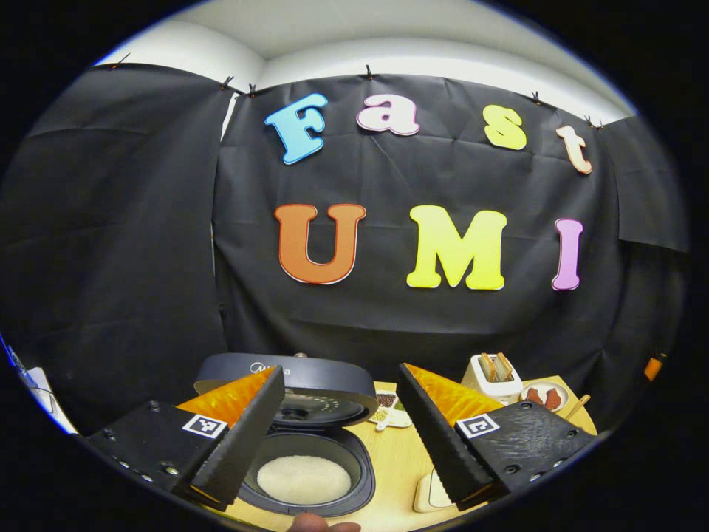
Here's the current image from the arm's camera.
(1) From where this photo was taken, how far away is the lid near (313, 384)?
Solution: Approximately 167 mm
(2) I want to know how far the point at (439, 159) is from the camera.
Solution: Approximately 670 mm
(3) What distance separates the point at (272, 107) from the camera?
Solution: Approximately 699 mm
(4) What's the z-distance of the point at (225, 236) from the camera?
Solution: Approximately 750 mm
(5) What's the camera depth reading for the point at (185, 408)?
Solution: Approximately 69 mm
